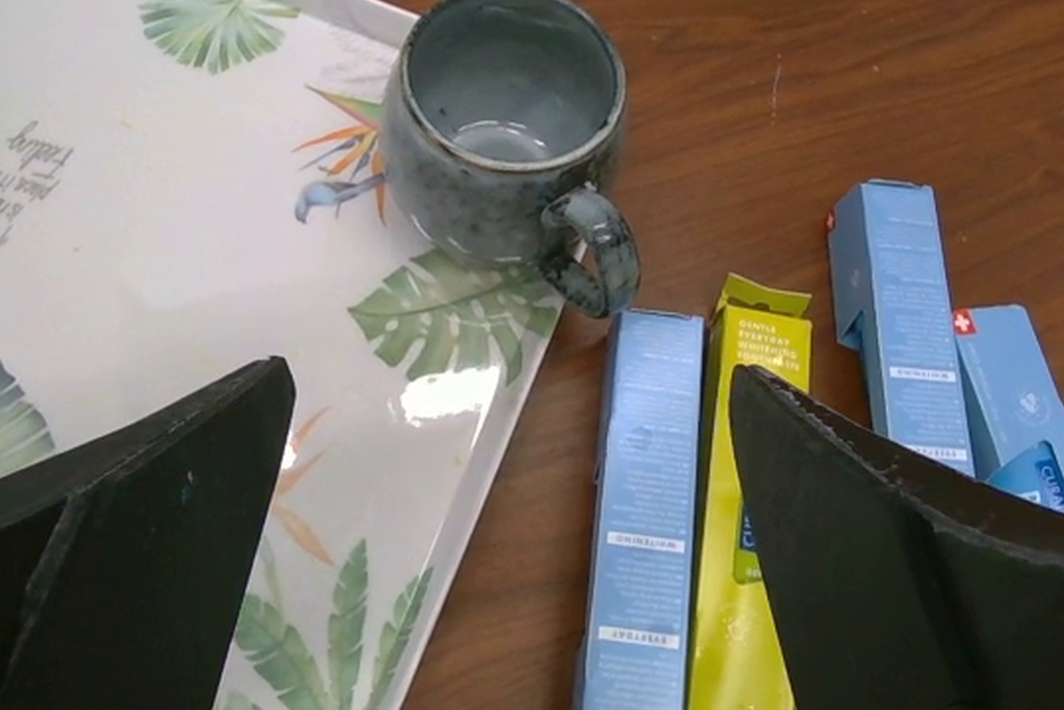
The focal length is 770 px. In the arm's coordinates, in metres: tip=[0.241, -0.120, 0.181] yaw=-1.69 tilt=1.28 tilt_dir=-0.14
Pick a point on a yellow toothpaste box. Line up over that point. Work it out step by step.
Yellow toothpaste box: pixel (738, 681)
Where the gripper would land: (492, 491)
Offset right in the image ≈ 0.083 m
Offset up in the image ≈ -0.063 m
Image right, in the arm's axes = (cos(yaw), sin(yaw)) = (cos(-1.69), sin(-1.69)) = (-0.119, -0.993)
Image up, in the arm's axes = (-sin(yaw), cos(yaw)) = (0.993, -0.119)
Move = offset right × image right + offset up × image up = 0.083 × (-0.119, -0.993) + (-0.063) × (0.993, -0.119) = (-0.072, -0.075) m
Target = tip + move = (0.241, -0.120) + (-0.072, -0.075) = (0.169, -0.195) m
Distance to move = √((-0.072)² + (-0.075)²) = 0.104 m
Lined up already (within 0.02 m)? 0.104 ≥ 0.02, so no
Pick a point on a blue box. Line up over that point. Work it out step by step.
Blue box: pixel (890, 297)
Where the gripper would land: (492, 491)
Offset right in the image ≈ 0.158 m
Offset up in the image ≈ 0.074 m
Image right, in the arm's axes = (cos(yaw), sin(yaw)) = (cos(-1.69), sin(-1.69)) = (-0.119, -0.993)
Image up, in the arm's axes = (-sin(yaw), cos(yaw)) = (0.993, -0.119)
Move = offset right × image right + offset up × image up = 0.158 × (-0.119, -0.993) + 0.074 × (0.993, -0.119) = (0.055, -0.166) m
Target = tip + move = (0.241, -0.120) + (0.055, -0.166) = (0.296, -0.286) m
Distance to move = √(0.055² + (-0.166)²) = 0.175 m
Lined up already (within 0.02 m)? 0.175 ≥ 0.02, so no
